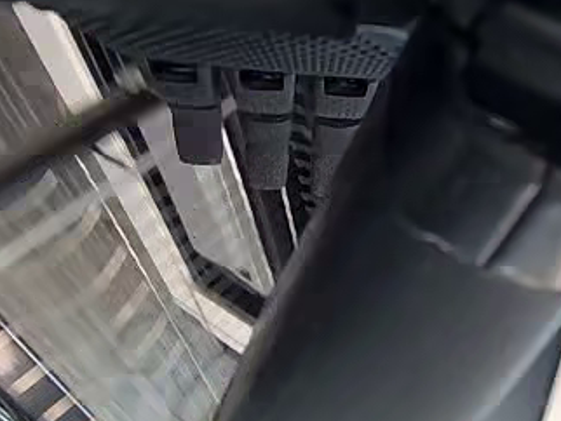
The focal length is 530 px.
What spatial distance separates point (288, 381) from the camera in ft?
0.235

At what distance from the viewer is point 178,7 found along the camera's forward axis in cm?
5.9

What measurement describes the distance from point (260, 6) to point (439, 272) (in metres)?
0.035

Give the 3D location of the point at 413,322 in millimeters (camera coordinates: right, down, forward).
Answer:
(16, 13, 60)

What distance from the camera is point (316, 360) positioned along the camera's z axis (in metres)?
0.067

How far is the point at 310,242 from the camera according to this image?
71 mm

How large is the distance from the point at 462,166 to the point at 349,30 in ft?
0.067

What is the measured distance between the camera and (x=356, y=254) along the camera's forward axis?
6.2 centimetres

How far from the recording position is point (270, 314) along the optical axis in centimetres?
8.1

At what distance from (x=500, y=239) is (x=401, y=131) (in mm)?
16

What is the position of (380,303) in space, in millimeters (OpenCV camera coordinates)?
(12, 11, 61)

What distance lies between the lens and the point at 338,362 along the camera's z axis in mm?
65

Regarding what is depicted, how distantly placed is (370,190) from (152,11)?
3.1 centimetres

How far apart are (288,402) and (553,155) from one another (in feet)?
0.154

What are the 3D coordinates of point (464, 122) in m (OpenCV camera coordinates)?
(0.018, -0.009, 0.051)

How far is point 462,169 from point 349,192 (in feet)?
0.048

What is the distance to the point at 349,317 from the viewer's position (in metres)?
0.063

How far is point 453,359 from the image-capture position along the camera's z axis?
6.1cm
